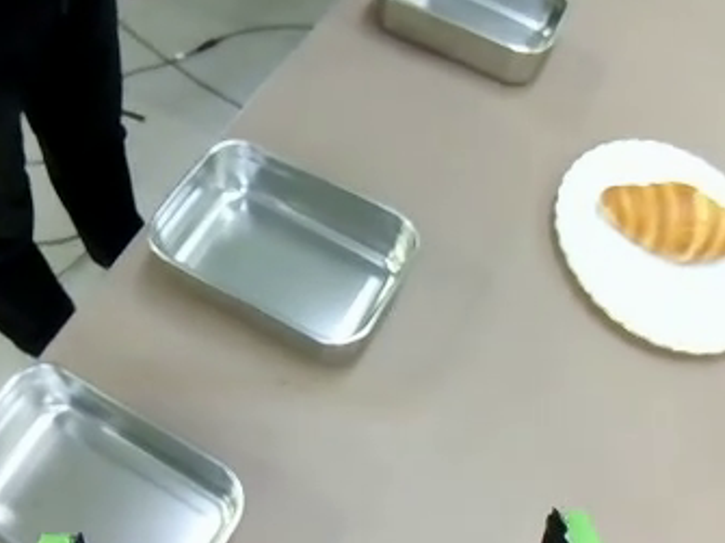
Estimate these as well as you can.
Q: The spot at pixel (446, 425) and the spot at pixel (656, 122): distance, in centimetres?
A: 41.0 centimetres
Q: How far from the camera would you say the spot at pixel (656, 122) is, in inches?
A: 30.2 inches
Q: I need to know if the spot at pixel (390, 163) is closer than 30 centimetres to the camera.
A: nope
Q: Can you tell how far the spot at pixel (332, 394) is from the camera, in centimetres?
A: 57.6 centimetres
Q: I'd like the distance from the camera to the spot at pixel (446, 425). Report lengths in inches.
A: 22.6 inches
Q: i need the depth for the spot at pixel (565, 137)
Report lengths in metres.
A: 0.739 metres
